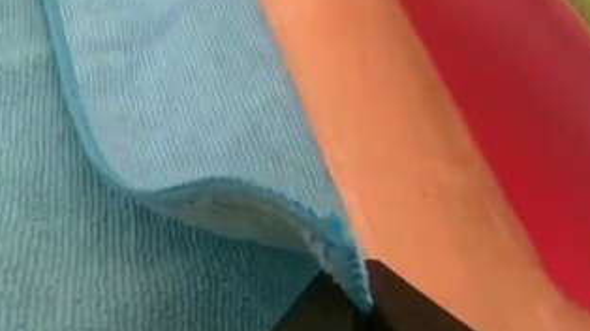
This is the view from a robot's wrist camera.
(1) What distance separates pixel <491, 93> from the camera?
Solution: 21.9 cm
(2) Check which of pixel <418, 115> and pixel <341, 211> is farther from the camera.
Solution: pixel <418, 115>
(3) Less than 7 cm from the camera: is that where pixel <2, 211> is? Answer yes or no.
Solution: no
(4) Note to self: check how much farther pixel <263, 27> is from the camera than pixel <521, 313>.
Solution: 6.0 cm
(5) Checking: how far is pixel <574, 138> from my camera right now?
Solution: 17.9 cm
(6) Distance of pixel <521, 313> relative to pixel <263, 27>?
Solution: 14.3 cm
